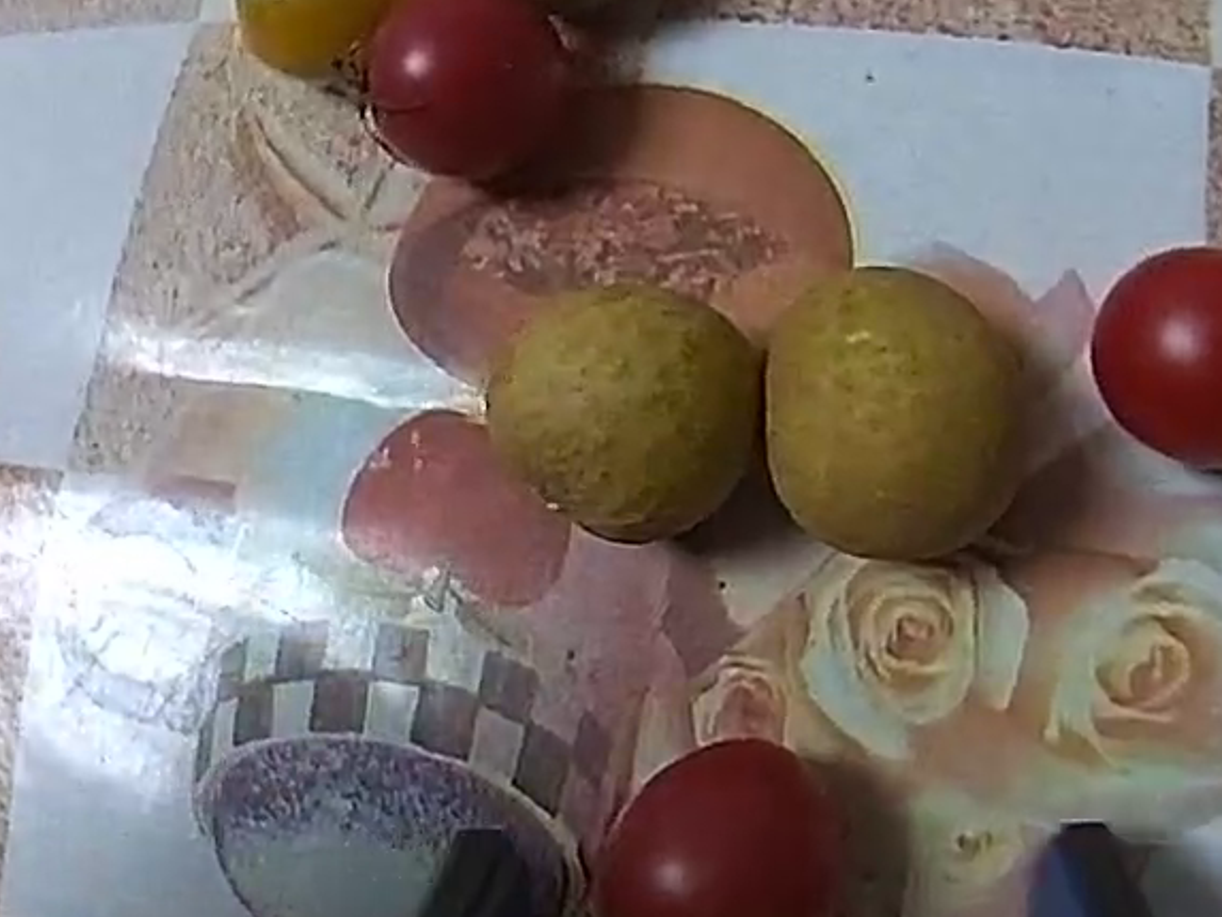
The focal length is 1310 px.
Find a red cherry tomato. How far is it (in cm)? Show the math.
Location: (715, 866)
Edge pixels: (593, 871), (845, 871)
Size in the image = 845 − 593 = 252 px
Real size ≈ 2.3 cm
Depth = focal length × real size / size in the image = 1310 × 2.3 / 252 = 12.0 cm
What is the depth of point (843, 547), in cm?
12.5
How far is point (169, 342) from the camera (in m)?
0.149
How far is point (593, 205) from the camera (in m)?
0.146
